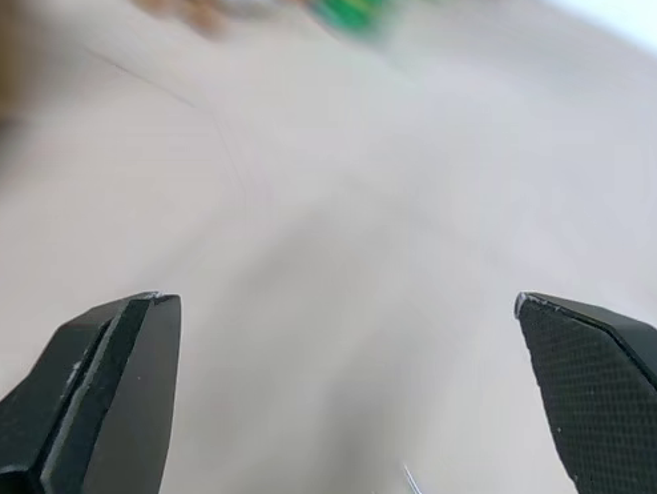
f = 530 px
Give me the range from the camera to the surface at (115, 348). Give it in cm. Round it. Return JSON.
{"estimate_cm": 7}
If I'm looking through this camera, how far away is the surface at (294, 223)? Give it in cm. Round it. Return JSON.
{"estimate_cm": 25}
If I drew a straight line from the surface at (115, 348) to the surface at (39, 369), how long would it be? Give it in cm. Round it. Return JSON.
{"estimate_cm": 1}
